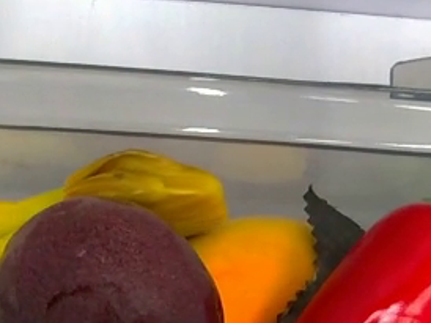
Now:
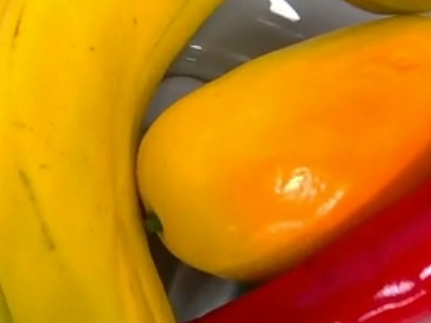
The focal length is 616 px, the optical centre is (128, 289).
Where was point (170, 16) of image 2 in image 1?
out of view
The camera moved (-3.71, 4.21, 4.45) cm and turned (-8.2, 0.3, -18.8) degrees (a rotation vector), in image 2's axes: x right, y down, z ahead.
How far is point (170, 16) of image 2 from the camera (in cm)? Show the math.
Match in image 1: out of view, so can't triangulate
Depth ~ 14.0 cm
